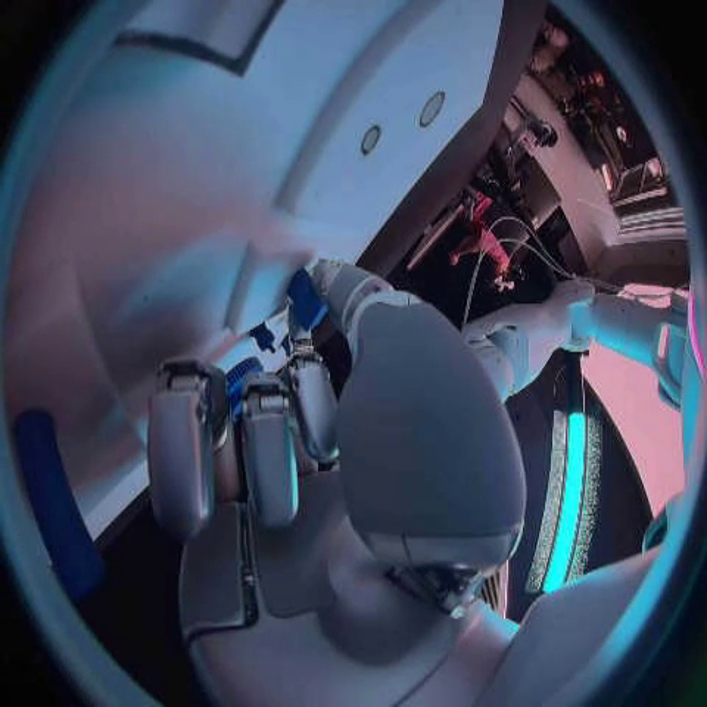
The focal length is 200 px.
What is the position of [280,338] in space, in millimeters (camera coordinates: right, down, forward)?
(-70, -13, 201)

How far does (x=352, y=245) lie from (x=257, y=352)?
0.383 feet

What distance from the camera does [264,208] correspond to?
66mm

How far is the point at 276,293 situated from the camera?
11.3 centimetres

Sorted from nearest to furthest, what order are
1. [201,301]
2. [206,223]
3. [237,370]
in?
1. [206,223]
2. [201,301]
3. [237,370]

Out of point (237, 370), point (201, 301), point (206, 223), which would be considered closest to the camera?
point (206, 223)

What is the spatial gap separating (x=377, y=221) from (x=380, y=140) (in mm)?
95

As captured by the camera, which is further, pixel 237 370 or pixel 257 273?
pixel 237 370

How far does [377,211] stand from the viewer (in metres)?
0.147

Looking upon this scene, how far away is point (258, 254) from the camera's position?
0.257 feet

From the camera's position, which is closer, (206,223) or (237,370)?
(206,223)

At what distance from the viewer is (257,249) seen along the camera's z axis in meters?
0.077

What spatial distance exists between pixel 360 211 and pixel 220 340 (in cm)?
11.4

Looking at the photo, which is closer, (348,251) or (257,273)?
(257,273)

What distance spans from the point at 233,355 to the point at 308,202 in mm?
108

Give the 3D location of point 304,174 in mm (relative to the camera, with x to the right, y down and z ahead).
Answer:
(-17, -54, 63)

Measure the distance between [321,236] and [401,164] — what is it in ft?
0.228

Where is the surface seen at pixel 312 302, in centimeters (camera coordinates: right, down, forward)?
(-1.9, -2.3, 10.8)

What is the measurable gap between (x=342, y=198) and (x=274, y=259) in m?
0.044

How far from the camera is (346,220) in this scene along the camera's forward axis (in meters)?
0.119

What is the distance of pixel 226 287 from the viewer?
80 mm

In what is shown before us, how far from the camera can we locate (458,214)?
1148 mm

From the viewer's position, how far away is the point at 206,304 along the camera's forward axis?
76 mm
